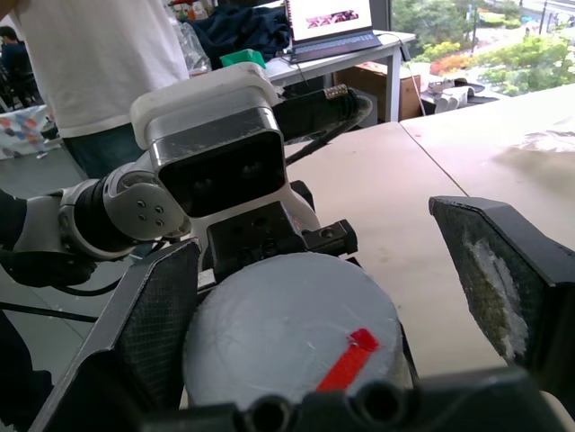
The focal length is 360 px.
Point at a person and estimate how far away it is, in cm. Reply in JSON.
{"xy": [100, 63], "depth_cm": 88.2}
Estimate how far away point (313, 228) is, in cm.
16.8
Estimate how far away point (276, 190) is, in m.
0.14
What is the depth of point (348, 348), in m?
0.07
